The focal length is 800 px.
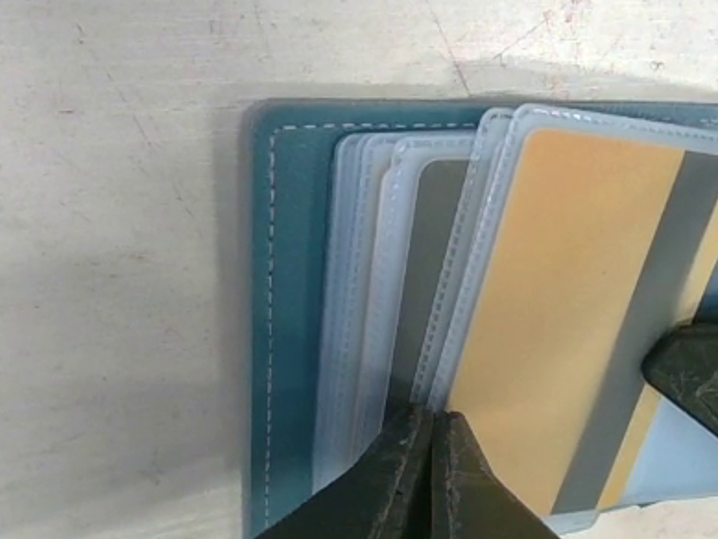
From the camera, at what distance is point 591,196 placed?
0.14 metres

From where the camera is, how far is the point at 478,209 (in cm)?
13.6

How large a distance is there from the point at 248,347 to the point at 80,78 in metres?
0.05

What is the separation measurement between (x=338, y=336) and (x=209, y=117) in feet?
0.14

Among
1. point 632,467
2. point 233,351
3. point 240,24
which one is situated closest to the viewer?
point 240,24

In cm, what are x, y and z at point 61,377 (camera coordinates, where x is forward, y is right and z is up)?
(13.3, -4.7, -1.7)

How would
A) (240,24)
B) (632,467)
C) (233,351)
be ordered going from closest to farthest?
(240,24)
(233,351)
(632,467)

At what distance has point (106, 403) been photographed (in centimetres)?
13.7

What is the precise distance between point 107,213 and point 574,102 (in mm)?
83

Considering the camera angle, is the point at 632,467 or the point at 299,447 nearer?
the point at 299,447

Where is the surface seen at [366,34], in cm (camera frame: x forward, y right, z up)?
(12.8, 0.2, 3.6)

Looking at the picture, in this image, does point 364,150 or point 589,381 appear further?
point 589,381

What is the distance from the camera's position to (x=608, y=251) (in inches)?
5.76

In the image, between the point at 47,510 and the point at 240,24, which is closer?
the point at 240,24

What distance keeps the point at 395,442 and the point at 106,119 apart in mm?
62

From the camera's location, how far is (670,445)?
0.18 meters

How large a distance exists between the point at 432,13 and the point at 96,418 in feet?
0.28

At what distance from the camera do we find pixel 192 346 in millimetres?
139

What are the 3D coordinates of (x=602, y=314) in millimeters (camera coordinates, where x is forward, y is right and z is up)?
(153, 48, -9)

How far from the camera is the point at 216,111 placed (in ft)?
0.41

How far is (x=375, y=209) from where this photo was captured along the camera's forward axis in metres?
0.13

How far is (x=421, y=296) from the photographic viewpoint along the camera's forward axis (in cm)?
14.1

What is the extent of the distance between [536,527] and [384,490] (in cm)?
2.1
